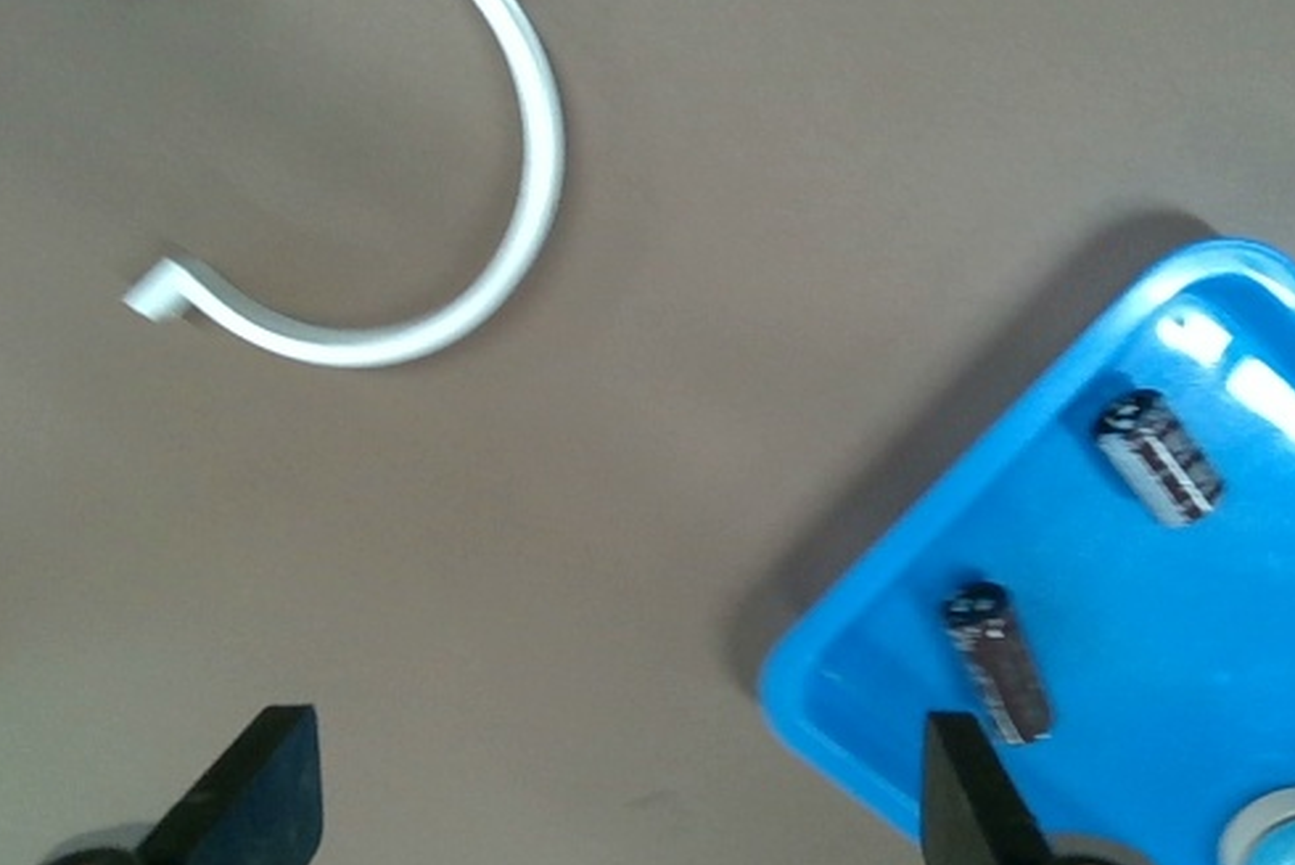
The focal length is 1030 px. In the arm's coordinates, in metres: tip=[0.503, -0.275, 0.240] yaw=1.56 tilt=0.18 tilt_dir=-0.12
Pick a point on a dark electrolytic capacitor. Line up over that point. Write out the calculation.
Dark electrolytic capacitor: pixel (984, 630)
Going straight down, the gripper lands at: (670, 372)
Gap right in the image ≈ 0.122 m
Gap up in the image ≈ -0.098 m
Image right, in the arm's axes = (cos(yaw), sin(yaw)) = (cos(1.56), sin(1.56)) = (0.011, 1.000)
Image up, in the arm's axes = (-sin(yaw), cos(yaw)) = (-1.000, 0.011)
Move = gap right × image right + gap up × image up = 0.122 × (0.011, 1.000) + (-0.098) × (-1.000, 0.011) = (0.099, 0.121) m
Goal = tip + move = (0.503, -0.275) + (0.099, 0.121) = (0.602, -0.154) m
Distance to move = √(0.099² + 0.121²) = 0.156 m
Lined up before moving (within 0.02 m)? 0.156 ≥ 0.02, so no
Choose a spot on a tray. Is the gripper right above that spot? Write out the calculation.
Tray: pixel (1232, 657)
Going straight down, the gripper lands at: (670, 372)
Gap right in the image ≈ 0.236 m
Gap up in the image ≈ -0.126 m
Image right, in the arm's axes = (cos(yaw), sin(yaw)) = (cos(1.56), sin(1.56)) = (0.011, 1.000)
Image up, in the arm's axes = (-sin(yaw), cos(yaw)) = (-1.000, 0.011)
Move = gap right × image right + gap up × image up = 0.236 × (0.011, 1.000) + (-0.126) × (-1.000, 0.011) = (0.129, 0.235) m
Goal = tip + move = (0.503, -0.275) + (0.129, 0.235) = (0.632, -0.040) m
Distance to move = √(0.129² + 0.235²) = 0.268 m
Lined up (within 0.02 m)? 0.268 ≥ 0.02, so no
